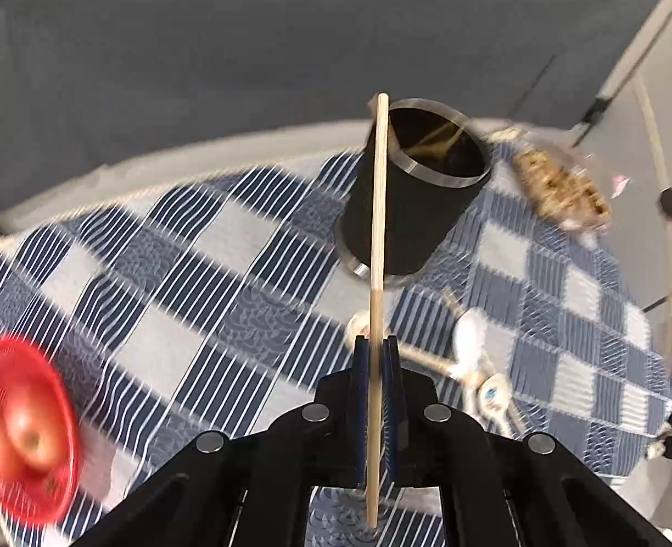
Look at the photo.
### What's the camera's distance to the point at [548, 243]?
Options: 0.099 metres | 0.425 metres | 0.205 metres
0.425 metres

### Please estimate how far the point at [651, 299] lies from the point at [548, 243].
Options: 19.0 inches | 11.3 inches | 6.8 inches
19.0 inches

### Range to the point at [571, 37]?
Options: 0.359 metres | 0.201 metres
0.359 metres

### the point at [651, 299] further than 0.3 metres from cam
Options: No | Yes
Yes

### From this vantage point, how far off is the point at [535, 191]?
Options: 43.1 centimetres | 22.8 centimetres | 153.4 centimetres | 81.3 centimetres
43.1 centimetres

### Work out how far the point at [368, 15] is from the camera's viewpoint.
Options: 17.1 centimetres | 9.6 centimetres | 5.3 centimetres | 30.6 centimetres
30.6 centimetres

